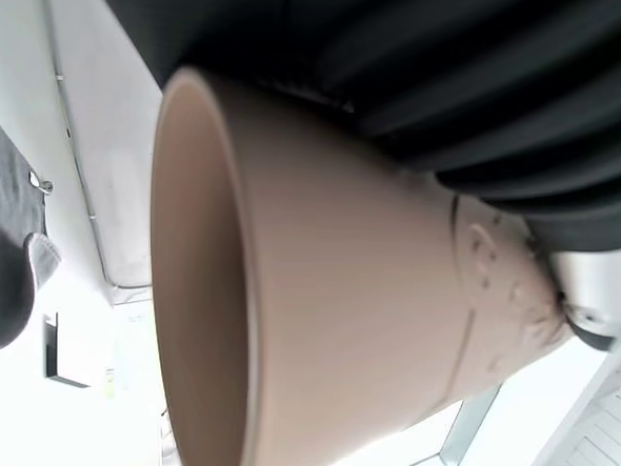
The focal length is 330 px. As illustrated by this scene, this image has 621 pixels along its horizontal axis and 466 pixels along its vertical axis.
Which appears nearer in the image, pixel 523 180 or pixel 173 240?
pixel 523 180

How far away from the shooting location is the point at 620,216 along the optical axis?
0.07 m

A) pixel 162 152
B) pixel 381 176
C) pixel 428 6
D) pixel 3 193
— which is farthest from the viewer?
pixel 3 193

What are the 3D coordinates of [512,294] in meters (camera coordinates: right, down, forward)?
(0.058, 0.018, 0.092)

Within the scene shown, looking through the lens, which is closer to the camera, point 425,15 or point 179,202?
point 425,15

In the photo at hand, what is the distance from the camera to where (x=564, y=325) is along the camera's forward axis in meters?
0.10

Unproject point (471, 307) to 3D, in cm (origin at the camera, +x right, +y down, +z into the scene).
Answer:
(4.2, 2.0, 8.3)

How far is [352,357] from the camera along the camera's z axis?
0.06 metres

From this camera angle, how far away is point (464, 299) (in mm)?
82

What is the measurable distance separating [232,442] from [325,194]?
76 millimetres

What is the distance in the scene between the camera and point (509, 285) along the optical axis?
0.09m

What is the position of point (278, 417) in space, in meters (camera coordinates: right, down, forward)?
(-0.006, 0.033, 0.056)

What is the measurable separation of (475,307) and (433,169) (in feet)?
0.13

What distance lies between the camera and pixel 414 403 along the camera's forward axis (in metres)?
0.08

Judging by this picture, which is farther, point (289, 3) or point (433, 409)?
point (433, 409)

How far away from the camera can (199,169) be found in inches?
3.96

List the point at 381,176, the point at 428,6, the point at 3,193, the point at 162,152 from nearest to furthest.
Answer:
1. the point at 428,6
2. the point at 381,176
3. the point at 162,152
4. the point at 3,193

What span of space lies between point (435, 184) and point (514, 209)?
0.064ft

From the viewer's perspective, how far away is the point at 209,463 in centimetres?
8.7

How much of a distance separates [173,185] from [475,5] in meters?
0.09

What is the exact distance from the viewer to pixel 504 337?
0.297 ft

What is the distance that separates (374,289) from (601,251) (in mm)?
65
